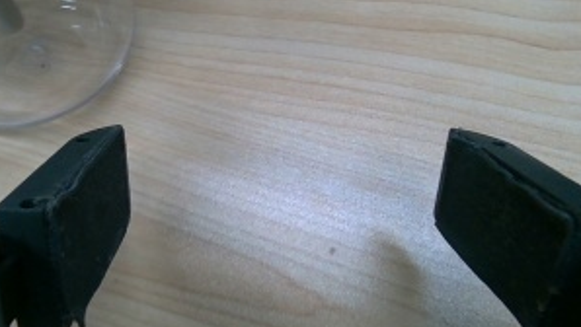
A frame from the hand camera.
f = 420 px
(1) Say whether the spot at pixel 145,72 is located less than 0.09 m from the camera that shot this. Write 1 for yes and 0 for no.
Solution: 0
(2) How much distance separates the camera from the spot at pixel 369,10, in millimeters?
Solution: Somewhere near 160 mm.
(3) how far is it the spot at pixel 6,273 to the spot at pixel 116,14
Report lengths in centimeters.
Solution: Somewhere around 11.8 cm.
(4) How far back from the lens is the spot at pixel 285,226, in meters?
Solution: The spot at pixel 285,226 sits about 0.118 m away.
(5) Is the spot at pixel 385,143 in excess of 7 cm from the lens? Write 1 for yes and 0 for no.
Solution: 1
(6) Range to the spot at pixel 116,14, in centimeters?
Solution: Somewhere near 14.9 cm.
